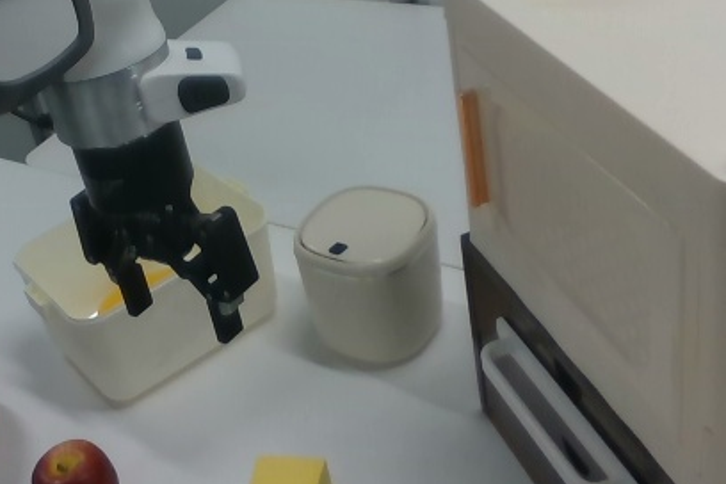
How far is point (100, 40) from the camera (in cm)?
65.2
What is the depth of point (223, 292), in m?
0.726
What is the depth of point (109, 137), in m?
0.680
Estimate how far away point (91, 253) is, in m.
0.809
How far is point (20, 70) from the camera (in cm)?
59.9
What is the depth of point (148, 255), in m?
0.763
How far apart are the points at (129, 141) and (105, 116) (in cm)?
3.1
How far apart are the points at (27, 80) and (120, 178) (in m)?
0.117
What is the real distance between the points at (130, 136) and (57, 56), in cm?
8.8
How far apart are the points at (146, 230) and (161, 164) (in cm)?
6.4
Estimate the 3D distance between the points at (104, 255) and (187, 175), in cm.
12.1
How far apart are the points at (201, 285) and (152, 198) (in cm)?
7.4
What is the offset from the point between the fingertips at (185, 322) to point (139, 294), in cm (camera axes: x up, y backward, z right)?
1.9, -2.2, -3.6
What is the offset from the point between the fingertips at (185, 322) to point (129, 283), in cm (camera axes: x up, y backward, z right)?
2.8, -1.2, -4.3
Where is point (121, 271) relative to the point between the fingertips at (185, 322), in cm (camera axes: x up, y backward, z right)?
3.8, -0.7, -4.8
